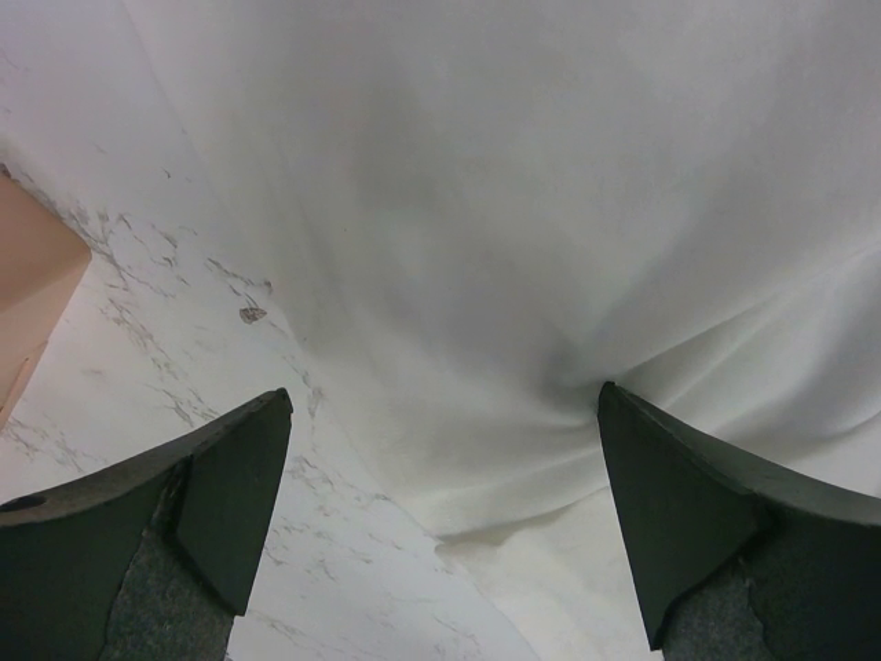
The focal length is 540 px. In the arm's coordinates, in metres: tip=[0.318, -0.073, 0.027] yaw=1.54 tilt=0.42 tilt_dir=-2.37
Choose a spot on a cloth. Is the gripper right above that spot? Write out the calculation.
Cloth: pixel (510, 205)
Where the gripper would land: (458, 366)
Error right in the picture ≈ 0.013 m
Error up in the picture ≈ 0.052 m
Picture right, in the arm's axes = (cos(yaw), sin(yaw)) = (cos(1.54), sin(1.54)) = (0.031, 1.000)
Picture up, in the arm's axes = (-sin(yaw), cos(yaw)) = (-1.000, 0.031)
Move = error right · picture right + error up · picture up = 0.013 · (0.031, 1.000) + 0.052 · (-1.000, 0.031) = (-0.052, 0.015) m
Goal = tip + move = (0.318, -0.073) + (-0.052, 0.015) = (0.266, -0.058) m
Distance to move = √((-0.052)² + 0.015²) = 0.054 m
Lined up (within 0.02 m)? 0.054 ≥ 0.02, so no
